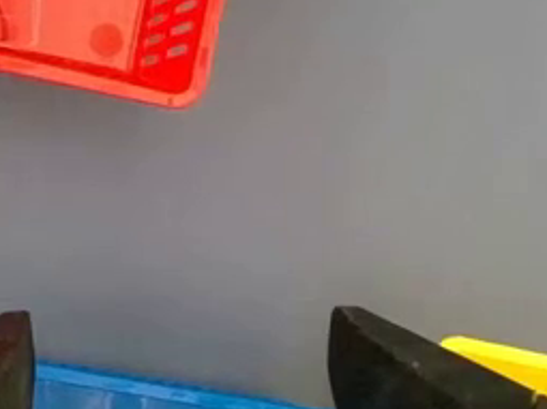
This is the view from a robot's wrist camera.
The picture puts the spot at pixel 297,39 at a depth of 28 cm.
The nearer to the camera, of the spot at pixel 108,33 and the spot at pixel 500,225, is the spot at pixel 108,33.
Measured in 3D, the distance from the spot at pixel 76,243 to the spot at pixel 500,225 is 17 cm.
The picture puts the spot at pixel 254,174 at a depth of 27 cm.
Straight-line distance, the spot at pixel 217,131 to the spot at pixel 146,172: 3 cm.
Measured from the camera, the spot at pixel 146,172 is 25 cm away.
Seen from the camera, the spot at pixel 76,243 lies at a depth of 25 cm.
